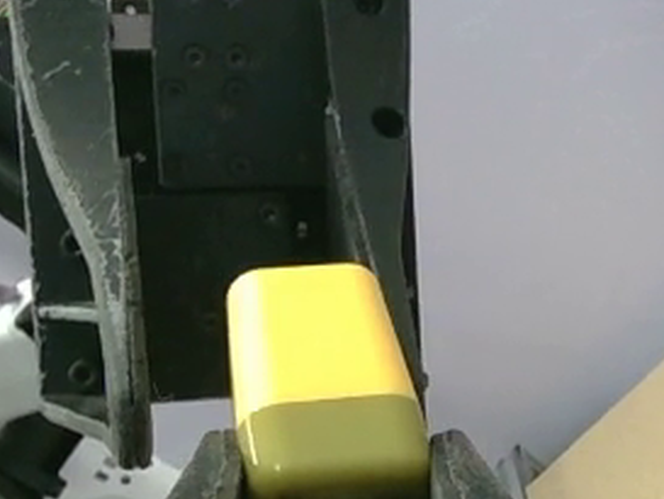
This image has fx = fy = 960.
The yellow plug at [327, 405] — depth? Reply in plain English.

Maybe 134 mm.

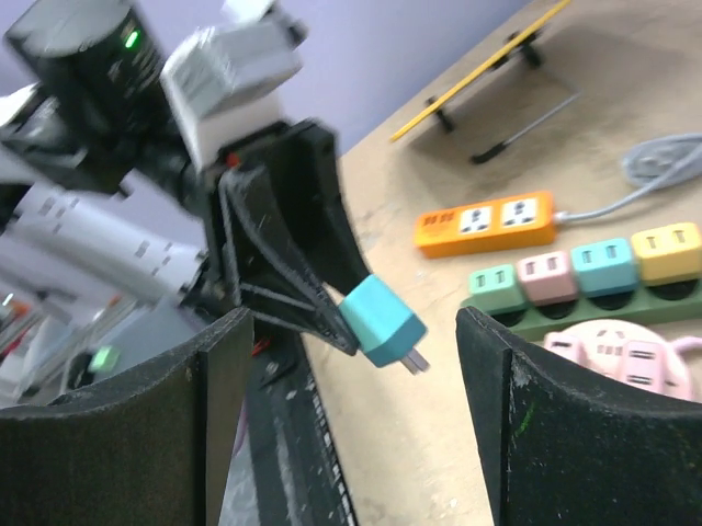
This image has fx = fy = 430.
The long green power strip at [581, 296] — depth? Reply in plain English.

Maybe 379 mm.

